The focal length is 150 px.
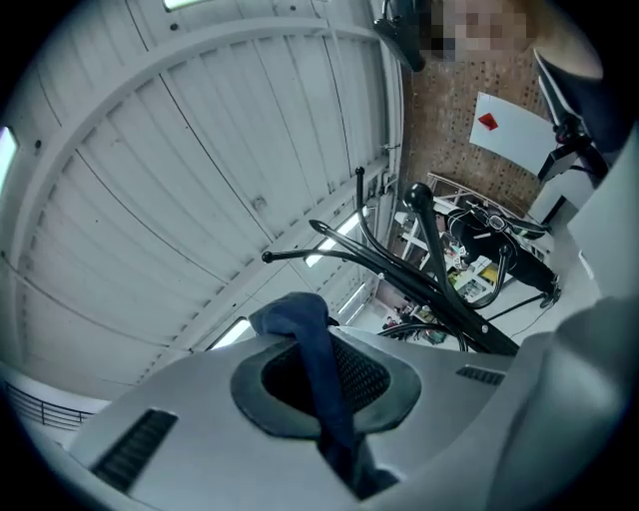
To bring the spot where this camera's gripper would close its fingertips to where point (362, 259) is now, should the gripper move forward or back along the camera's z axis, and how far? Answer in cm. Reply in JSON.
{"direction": "forward", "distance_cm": 16.1}

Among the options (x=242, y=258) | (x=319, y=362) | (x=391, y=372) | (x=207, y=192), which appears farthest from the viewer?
(x=242, y=258)

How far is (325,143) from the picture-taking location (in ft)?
4.745

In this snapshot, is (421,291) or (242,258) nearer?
(421,291)

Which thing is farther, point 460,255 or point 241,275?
point 460,255

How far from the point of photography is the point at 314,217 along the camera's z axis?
1.775m

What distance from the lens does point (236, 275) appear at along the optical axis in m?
1.527

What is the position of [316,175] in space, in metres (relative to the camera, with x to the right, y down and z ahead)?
(-0.042, -0.906, 1.603)

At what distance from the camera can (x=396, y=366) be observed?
65 millimetres

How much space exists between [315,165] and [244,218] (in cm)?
94.5

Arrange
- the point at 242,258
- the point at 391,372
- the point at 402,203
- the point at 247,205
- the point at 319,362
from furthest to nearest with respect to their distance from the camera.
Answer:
the point at 402,203 > the point at 242,258 > the point at 247,205 > the point at 319,362 > the point at 391,372

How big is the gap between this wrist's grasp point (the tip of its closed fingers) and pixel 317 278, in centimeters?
274.7

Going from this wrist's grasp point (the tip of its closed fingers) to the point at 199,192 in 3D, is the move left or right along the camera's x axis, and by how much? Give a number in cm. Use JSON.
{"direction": "left", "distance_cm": 91.1}

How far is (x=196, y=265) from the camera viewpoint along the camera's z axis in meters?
1.149

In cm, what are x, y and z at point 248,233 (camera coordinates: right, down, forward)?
(-70.4, -21.1, 139.5)

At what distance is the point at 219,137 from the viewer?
2.628 feet

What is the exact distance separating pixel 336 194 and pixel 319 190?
0.286 meters

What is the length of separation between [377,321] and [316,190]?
4105 millimetres

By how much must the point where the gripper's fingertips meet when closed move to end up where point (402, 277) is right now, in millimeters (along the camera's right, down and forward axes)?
(127, -15, 116)

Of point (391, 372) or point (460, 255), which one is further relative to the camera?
point (460, 255)

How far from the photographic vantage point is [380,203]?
2.476 metres

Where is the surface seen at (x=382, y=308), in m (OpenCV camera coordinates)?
(1.956, 1.692, 4.326)

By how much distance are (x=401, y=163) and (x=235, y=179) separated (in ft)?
8.200

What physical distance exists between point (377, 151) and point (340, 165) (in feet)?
3.121

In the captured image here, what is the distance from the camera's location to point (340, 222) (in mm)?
2422

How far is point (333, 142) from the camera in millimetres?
1506

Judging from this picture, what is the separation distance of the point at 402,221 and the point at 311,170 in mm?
1683
